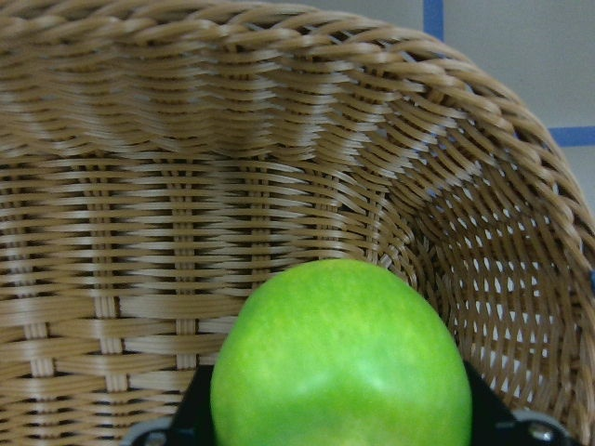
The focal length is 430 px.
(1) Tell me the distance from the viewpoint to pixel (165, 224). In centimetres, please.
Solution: Approximately 18.8cm
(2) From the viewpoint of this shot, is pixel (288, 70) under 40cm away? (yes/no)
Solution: Yes
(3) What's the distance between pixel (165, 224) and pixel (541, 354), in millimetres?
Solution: Approximately 164mm
